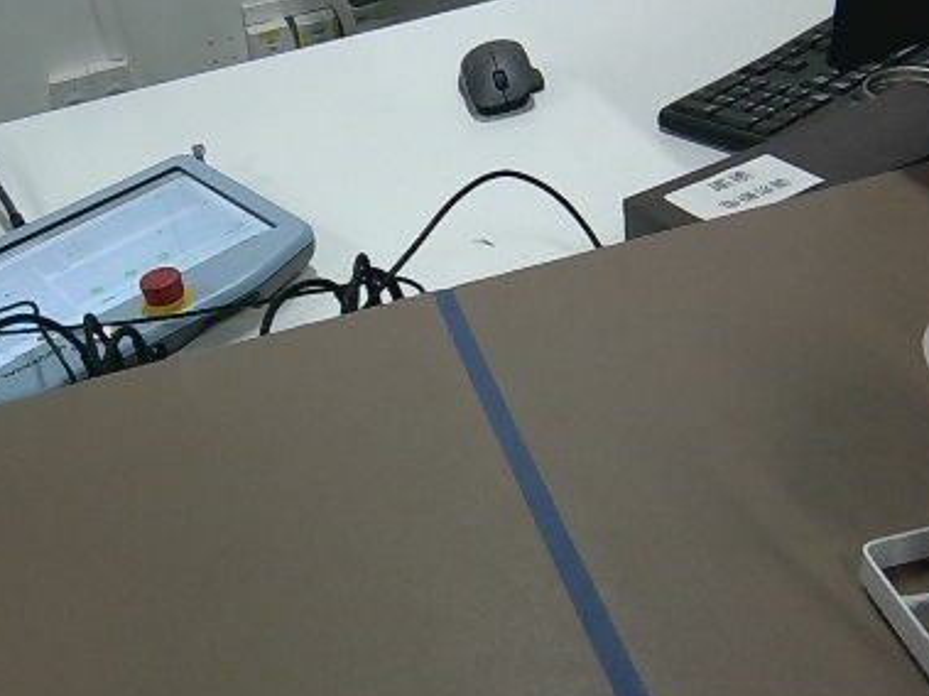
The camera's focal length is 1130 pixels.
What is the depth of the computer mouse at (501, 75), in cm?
97.3
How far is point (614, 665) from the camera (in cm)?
37.9
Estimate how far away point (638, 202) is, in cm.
69.0
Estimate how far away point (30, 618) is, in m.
0.449
